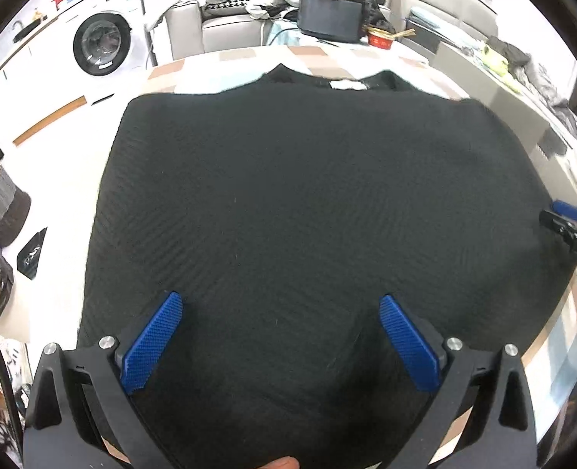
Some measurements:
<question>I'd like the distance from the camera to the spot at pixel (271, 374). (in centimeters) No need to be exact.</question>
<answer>Maybe 10cm.</answer>
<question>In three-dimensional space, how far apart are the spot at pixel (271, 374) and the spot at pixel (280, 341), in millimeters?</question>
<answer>17mm</answer>
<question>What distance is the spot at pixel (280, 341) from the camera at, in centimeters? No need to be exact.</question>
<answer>That's 11cm.</answer>
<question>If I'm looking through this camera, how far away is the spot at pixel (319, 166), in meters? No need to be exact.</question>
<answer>Maybe 0.17m.</answer>
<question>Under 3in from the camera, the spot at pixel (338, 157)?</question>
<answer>no</answer>
